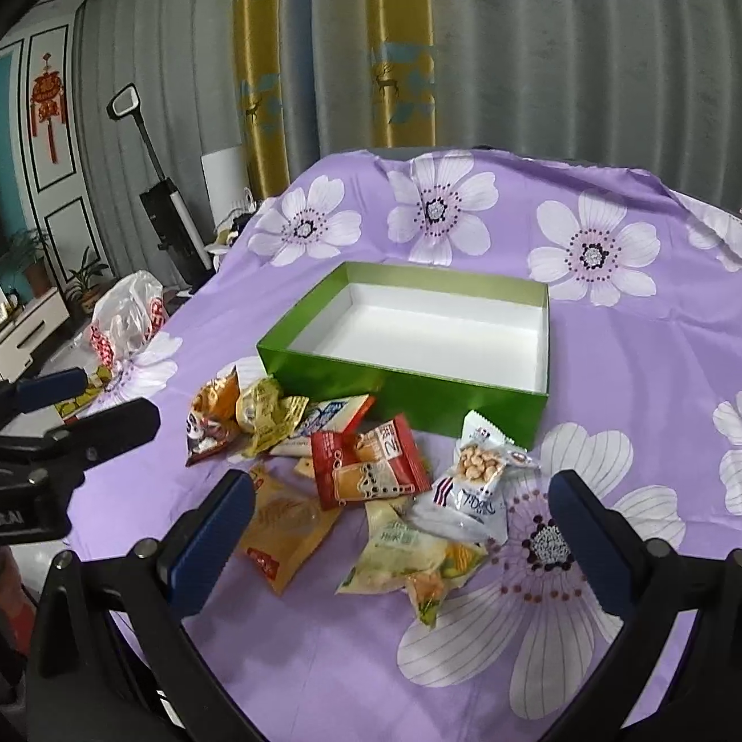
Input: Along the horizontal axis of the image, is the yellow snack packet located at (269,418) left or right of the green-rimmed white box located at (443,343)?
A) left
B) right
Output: A) left
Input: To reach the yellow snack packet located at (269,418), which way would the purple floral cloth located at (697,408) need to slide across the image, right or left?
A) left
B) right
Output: A) left
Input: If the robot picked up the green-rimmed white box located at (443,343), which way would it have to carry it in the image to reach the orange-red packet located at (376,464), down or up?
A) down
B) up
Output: A) down
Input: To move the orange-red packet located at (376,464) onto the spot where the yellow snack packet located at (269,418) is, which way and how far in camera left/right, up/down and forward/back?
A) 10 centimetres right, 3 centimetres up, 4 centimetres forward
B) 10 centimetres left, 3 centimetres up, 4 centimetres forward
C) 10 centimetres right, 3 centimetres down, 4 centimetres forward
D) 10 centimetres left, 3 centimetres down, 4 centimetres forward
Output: B) 10 centimetres left, 3 centimetres up, 4 centimetres forward
